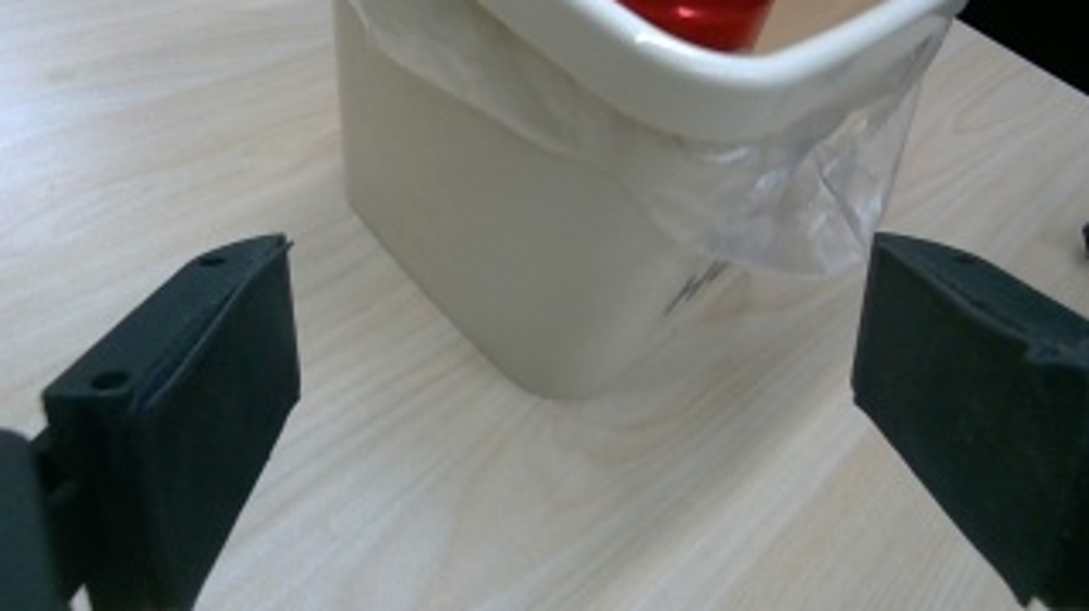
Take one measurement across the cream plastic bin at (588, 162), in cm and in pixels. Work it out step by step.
Actual span ~ 18.5 cm
Edges: (343, 107), (909, 107)
Span in the image = 909 - 343 = 566 px
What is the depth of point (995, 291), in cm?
7.9
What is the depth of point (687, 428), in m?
0.264
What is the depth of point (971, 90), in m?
0.450
